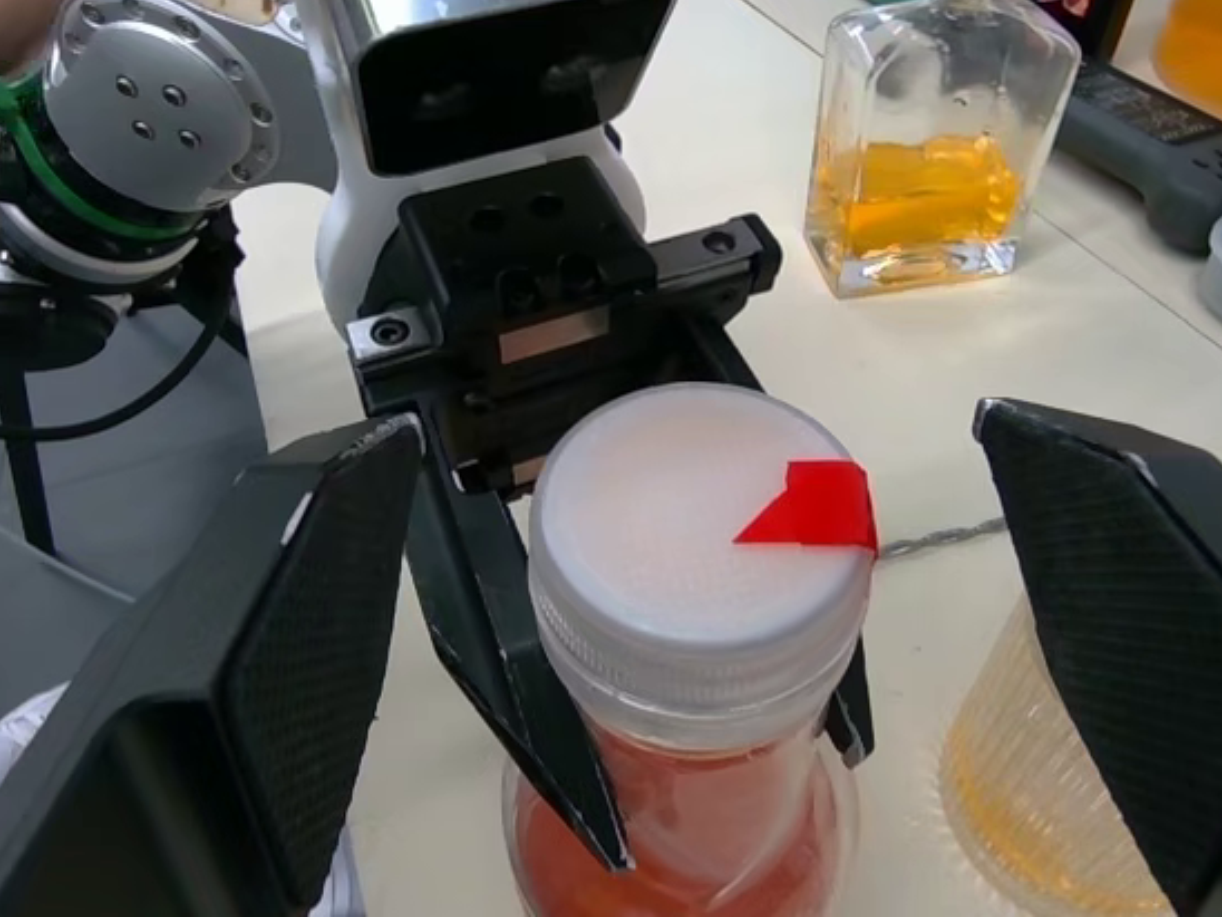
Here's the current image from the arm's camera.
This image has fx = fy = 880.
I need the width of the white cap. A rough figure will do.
approx. 4 centimeters
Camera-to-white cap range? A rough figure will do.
approx. 10 centimeters
